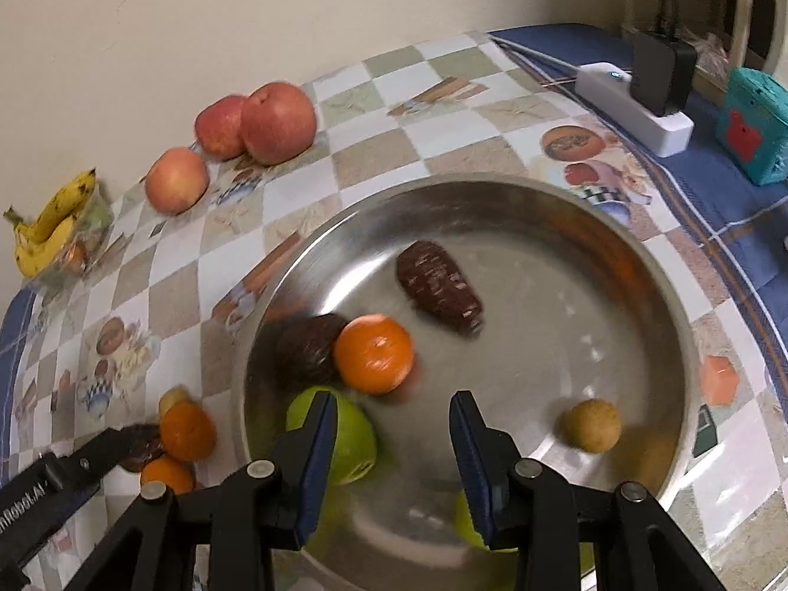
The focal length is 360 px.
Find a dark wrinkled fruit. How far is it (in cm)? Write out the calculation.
Location: (429, 274)
Endpoints: (407, 248), (475, 330)
Span in the image = √((475 - 407)² + (330 - 248)²) = 107 px
True span ≈ 5.7 cm
Distance = focal length · true span / span in the image = 360 · 5.7 / 107 = 19.2 cm
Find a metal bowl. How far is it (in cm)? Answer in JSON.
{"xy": [584, 316], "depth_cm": 17.9}
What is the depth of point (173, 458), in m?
0.182
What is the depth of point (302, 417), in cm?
15.6
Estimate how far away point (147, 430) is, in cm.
19.3
